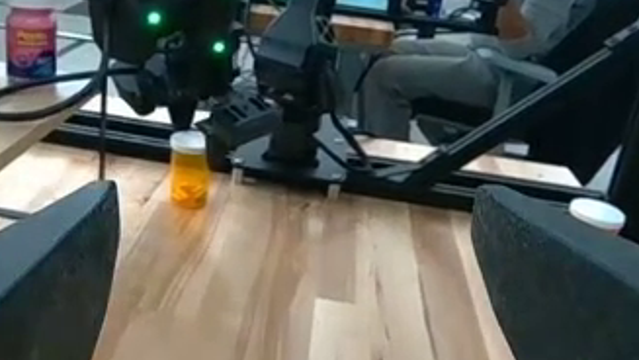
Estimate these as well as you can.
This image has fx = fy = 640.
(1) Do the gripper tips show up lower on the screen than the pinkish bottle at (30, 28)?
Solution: yes
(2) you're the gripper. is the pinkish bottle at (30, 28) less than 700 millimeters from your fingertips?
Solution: yes
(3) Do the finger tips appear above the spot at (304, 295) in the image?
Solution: yes
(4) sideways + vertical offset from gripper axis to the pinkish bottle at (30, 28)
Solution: 181 millimeters left, then 54 millimeters down
